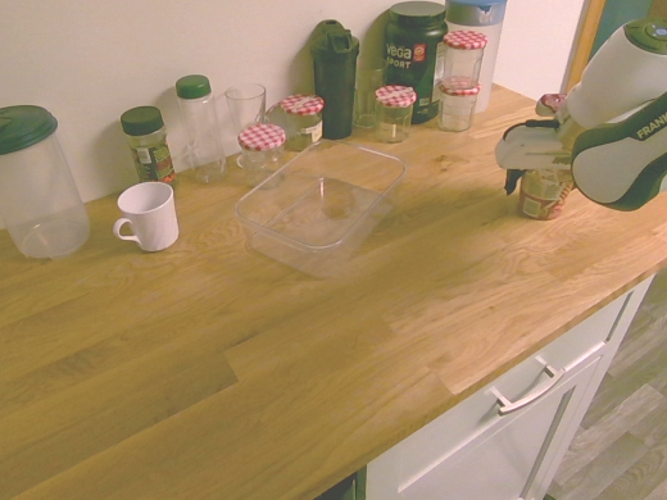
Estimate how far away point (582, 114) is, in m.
0.63
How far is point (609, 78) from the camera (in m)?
0.57
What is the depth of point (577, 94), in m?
0.64
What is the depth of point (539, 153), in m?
0.72
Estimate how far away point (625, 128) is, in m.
0.49
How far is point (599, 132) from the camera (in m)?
0.53
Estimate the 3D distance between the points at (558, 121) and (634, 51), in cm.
14.5
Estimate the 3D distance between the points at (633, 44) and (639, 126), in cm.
11.7
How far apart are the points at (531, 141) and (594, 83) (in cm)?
11.5
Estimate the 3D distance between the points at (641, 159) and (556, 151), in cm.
22.8
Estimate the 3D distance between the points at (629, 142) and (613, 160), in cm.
2.4
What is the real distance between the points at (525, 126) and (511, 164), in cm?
7.6
